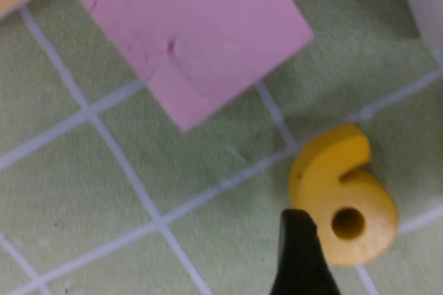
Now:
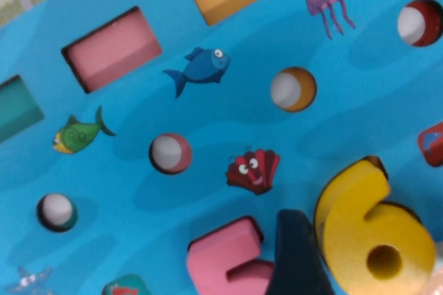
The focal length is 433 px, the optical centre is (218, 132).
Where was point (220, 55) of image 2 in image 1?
out of view
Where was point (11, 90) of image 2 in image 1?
out of view
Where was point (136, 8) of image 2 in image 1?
out of view
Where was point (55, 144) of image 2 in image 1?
out of view
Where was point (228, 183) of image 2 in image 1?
out of view
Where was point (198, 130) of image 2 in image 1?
out of view
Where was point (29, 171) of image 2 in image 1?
out of view
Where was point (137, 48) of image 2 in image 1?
out of view
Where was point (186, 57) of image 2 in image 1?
out of view
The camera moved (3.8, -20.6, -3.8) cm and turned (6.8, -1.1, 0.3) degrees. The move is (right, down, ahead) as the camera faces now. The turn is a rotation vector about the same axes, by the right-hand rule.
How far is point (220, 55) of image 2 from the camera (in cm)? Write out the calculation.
Same point in image 1: out of view, so can't triangulate
Depth ≈ 12.0 cm
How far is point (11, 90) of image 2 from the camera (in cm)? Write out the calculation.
Same point in image 1: out of view, so can't triangulate
Depth ≈ 12.7 cm
